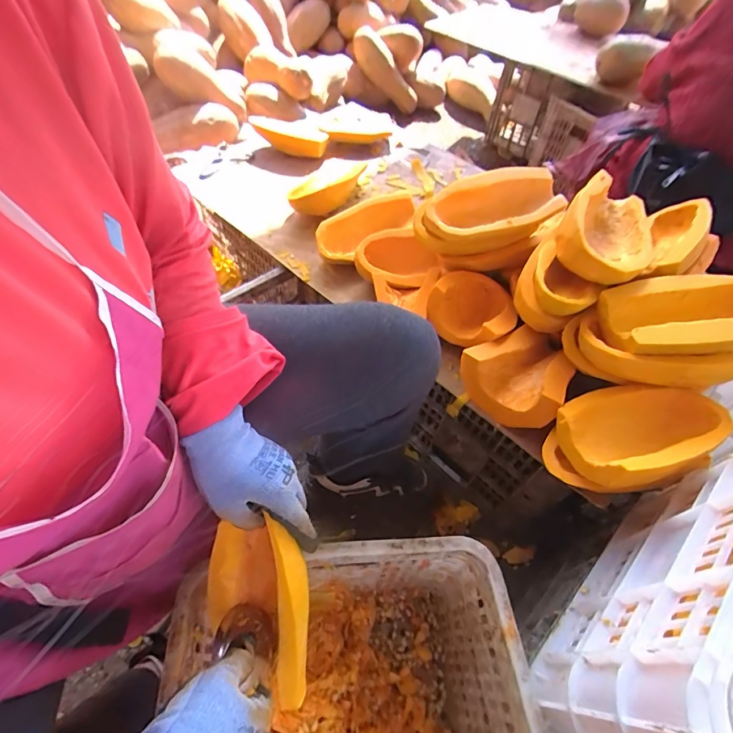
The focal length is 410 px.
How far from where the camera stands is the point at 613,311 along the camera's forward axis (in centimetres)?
52.1

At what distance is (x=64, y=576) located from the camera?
304 millimetres

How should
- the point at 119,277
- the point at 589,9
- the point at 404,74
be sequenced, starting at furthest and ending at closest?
the point at 404,74
the point at 589,9
the point at 119,277

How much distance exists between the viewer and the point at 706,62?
0.847m

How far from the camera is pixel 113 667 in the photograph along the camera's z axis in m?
0.622

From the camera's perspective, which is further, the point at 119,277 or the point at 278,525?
the point at 278,525

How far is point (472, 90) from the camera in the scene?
4.963ft

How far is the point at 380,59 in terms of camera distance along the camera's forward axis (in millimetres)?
1439

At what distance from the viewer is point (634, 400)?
1.727 feet

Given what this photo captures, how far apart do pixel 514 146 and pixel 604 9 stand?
41.5 centimetres

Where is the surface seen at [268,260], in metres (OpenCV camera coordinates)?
(-0.224, -0.242, 0.934)

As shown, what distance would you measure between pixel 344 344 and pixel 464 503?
52.8 cm

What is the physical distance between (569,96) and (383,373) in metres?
1.277

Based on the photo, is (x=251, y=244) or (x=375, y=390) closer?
(x=375, y=390)

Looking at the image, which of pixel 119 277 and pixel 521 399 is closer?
pixel 119 277

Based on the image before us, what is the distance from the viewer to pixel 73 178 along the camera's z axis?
0.211 meters

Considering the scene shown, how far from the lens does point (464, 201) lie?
671 mm

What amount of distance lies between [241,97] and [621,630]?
150.2 cm

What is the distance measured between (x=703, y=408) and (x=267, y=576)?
21.91 inches

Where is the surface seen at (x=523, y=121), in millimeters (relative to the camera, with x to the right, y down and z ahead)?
(584, -913, 1526)

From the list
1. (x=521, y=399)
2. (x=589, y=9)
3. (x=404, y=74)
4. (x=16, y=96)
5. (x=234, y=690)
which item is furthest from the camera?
(x=404, y=74)

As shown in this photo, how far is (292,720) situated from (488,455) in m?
0.440

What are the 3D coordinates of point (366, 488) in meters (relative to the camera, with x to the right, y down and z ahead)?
(0.001, 0.216, 0.723)
